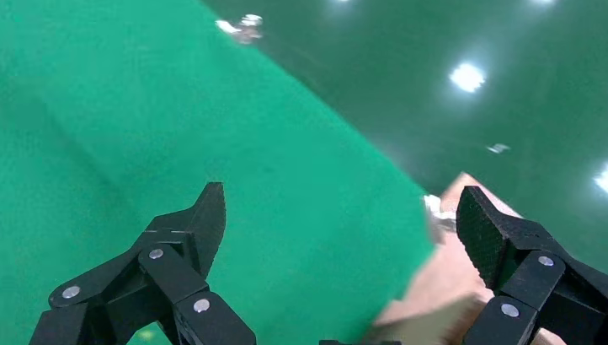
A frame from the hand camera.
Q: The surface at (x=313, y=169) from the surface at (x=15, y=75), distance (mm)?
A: 571
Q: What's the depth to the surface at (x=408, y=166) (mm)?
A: 549
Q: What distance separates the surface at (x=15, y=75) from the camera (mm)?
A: 676
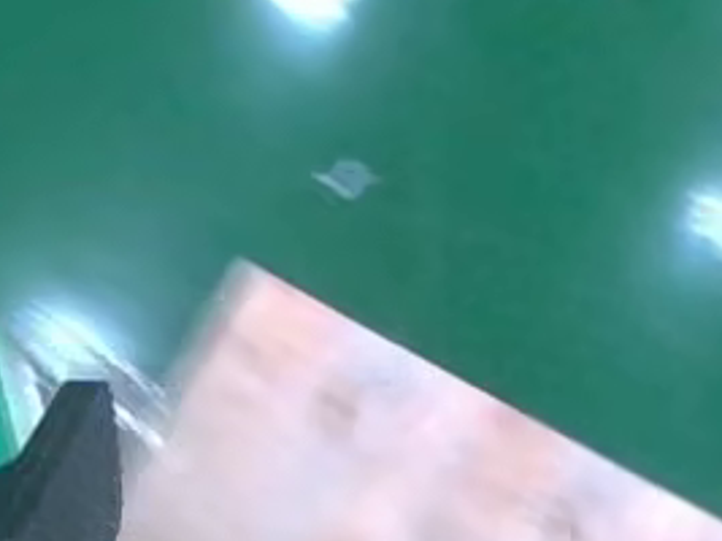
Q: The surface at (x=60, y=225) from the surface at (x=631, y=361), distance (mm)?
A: 304
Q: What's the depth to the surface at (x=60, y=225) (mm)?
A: 594
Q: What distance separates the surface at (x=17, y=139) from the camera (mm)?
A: 608
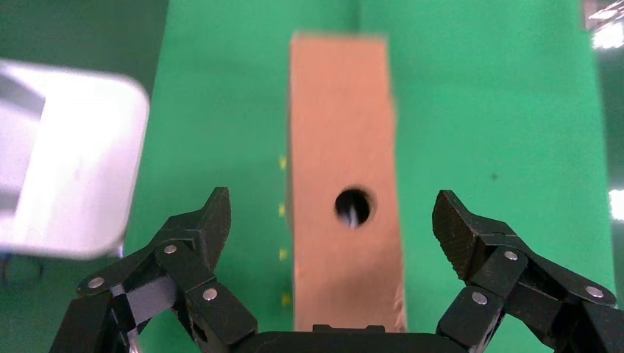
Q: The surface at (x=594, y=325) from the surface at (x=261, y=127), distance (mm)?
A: 356
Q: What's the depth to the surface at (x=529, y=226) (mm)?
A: 379
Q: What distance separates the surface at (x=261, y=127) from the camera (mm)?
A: 393
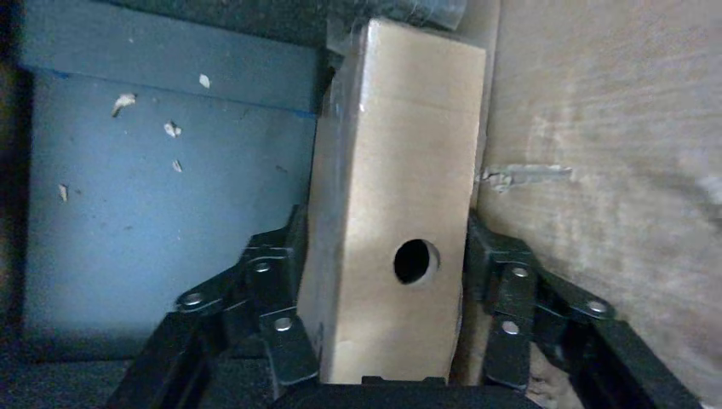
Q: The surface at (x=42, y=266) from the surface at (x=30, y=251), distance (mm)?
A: 11
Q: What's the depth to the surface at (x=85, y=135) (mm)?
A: 223
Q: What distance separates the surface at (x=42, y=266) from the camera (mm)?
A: 228
